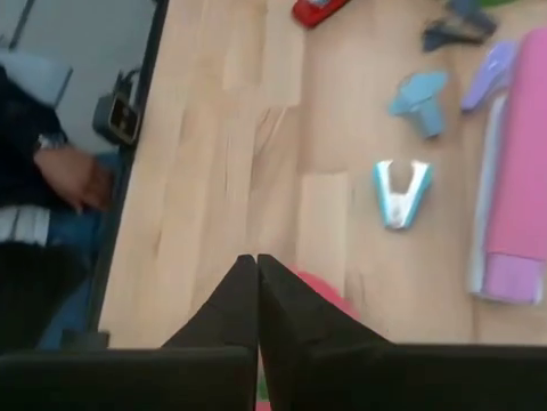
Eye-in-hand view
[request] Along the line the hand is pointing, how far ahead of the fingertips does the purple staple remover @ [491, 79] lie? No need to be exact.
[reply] I'd say 0.21 metres.
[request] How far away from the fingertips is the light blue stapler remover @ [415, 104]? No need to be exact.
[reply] The gap is 0.26 metres.
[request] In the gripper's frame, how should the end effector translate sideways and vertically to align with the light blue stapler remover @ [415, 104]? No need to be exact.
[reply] Go 0.15 metres to the right and 0.03 metres up.
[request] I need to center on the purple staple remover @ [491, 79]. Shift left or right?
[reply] I'm going with right.
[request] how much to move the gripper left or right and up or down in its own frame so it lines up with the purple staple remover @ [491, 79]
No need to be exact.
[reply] The in-plane displacement from the gripper axis to the purple staple remover @ [491, 79] amounts to 0.20 metres to the right and 0.05 metres up.
